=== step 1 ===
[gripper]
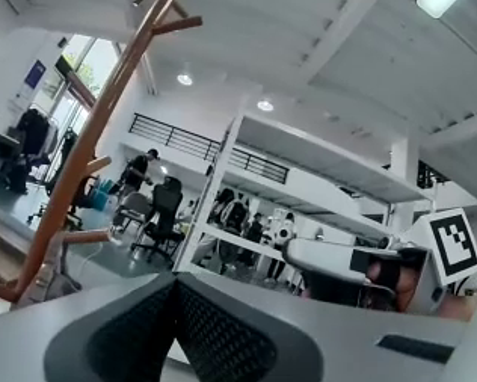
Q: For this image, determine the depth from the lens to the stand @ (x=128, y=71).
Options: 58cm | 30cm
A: 30cm
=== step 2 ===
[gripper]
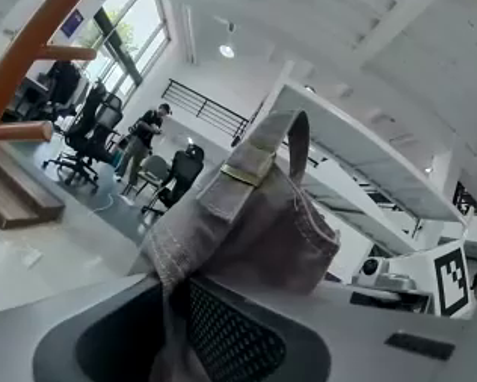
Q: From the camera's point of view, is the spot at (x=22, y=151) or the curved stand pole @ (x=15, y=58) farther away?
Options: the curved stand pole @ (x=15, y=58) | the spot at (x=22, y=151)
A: the spot at (x=22, y=151)
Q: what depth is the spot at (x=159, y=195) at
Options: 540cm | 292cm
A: 292cm
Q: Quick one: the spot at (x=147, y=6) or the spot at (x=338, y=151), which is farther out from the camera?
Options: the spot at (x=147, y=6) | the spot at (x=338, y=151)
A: the spot at (x=147, y=6)
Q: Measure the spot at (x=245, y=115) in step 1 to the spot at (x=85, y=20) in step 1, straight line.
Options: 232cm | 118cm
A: 232cm
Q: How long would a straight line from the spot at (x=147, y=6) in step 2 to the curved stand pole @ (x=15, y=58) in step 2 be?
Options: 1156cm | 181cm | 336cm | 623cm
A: 623cm
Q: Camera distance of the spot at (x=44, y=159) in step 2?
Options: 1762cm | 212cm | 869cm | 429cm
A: 212cm
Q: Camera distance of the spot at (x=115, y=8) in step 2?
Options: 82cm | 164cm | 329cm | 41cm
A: 329cm
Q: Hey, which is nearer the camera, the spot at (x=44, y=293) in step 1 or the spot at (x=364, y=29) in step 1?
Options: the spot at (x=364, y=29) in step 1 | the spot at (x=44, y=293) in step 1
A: the spot at (x=44, y=293) in step 1
